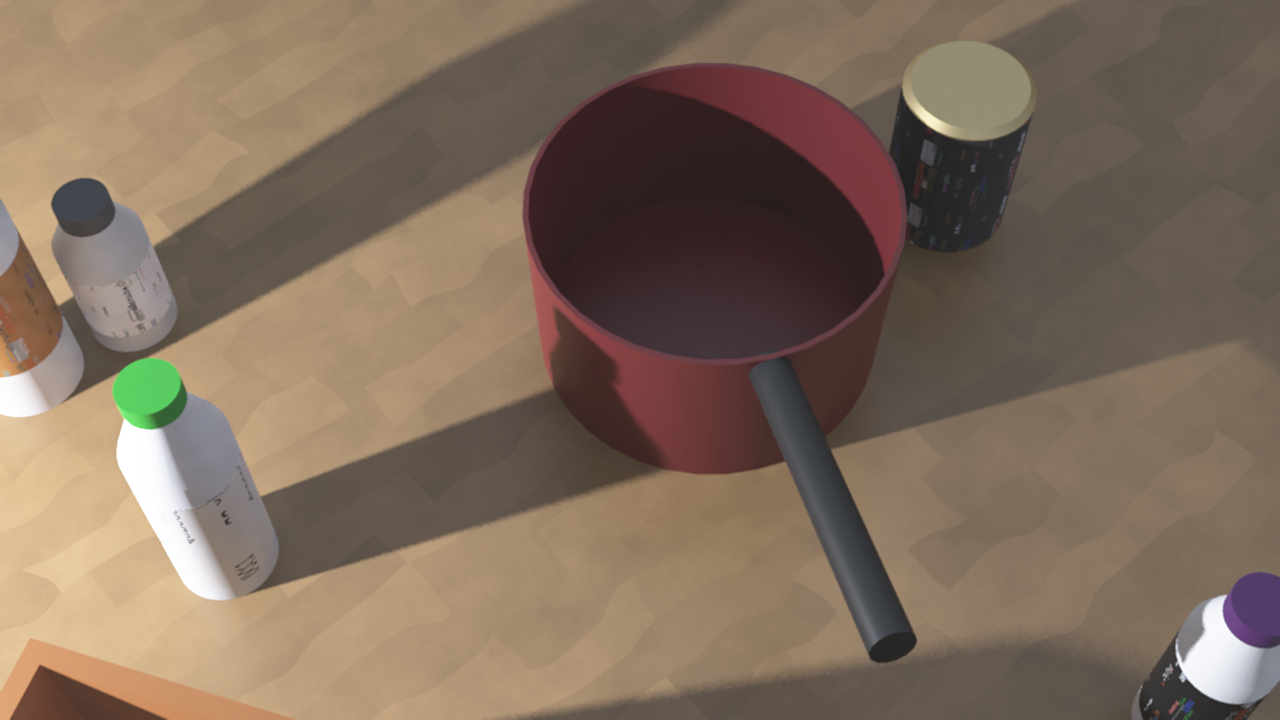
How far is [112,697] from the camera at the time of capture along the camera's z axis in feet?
2.148

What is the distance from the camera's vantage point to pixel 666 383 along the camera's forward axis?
0.810m

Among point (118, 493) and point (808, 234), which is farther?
point (808, 234)

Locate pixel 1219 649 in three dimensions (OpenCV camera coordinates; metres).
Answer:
(0.254, 0.127, 0.711)

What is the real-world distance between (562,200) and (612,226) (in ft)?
0.219

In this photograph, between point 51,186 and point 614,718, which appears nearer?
point 614,718

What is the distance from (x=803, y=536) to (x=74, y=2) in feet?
2.019

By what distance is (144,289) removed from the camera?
0.900m

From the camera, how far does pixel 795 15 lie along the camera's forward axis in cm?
107.8

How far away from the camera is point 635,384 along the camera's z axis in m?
0.822

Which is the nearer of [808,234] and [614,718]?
[614,718]

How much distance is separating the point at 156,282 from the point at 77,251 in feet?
0.180

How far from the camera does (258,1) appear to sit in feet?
3.567

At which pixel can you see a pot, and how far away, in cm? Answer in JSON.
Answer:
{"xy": [723, 269], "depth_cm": 95.8}

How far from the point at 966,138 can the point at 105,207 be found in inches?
18.15

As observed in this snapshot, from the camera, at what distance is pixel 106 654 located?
83.1 centimetres

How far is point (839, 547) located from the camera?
0.713 meters

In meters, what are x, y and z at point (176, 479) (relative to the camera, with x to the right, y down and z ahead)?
(-0.213, 0.055, 0.746)
